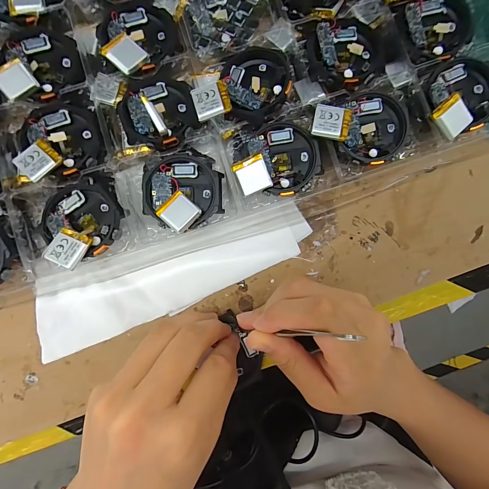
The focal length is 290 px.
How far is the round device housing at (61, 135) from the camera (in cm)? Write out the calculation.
Edges: (16, 142), (104, 142)
True size ≈ 6.0 cm
Size in the image = 104 - 16 = 88 px
Distance = focal length × true size / size in the image = 290 × 6.0 / 88 = 19.8 cm
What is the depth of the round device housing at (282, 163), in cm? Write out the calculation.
Edges: (232, 159), (320, 159)
True size ≈ 6.0 cm
Size in the image = 320 - 232 = 88 px
Distance = focal length × true size / size in the image = 290 × 6.0 / 88 = 19.8 cm
